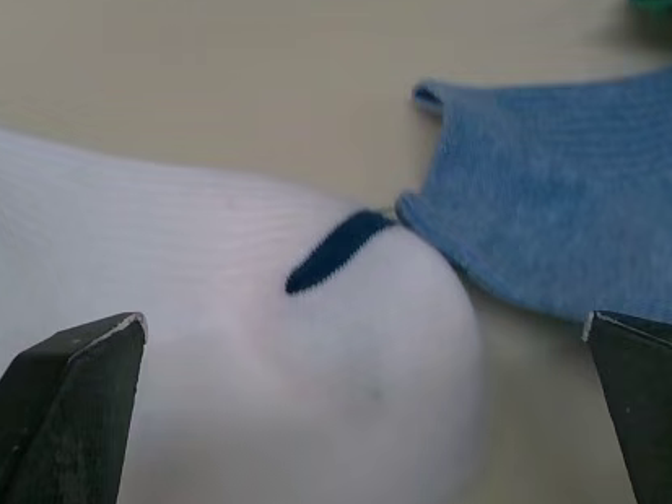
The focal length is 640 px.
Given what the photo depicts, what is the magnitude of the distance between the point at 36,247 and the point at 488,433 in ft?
0.300

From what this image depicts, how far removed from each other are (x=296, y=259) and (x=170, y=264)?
0.082ft

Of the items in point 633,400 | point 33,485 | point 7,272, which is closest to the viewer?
point 33,485

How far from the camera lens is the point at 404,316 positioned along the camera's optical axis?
0.113 m

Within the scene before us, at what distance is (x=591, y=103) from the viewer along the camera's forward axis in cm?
15.4

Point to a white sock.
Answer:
[197,369]

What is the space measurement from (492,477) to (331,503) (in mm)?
25

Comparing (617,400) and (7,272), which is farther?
(7,272)

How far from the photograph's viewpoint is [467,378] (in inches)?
4.30

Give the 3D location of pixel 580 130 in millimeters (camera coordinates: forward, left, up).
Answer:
(147, -55, 27)

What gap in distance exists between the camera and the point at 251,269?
123mm

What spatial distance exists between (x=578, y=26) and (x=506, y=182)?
0.085m

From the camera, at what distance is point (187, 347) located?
0.113m

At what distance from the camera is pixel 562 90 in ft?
0.510

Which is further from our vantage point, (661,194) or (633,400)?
(661,194)

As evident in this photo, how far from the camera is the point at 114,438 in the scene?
0.270 ft

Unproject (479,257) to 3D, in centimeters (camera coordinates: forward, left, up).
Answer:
(12.7, -2.8, -0.1)

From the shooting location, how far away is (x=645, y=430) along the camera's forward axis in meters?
0.084
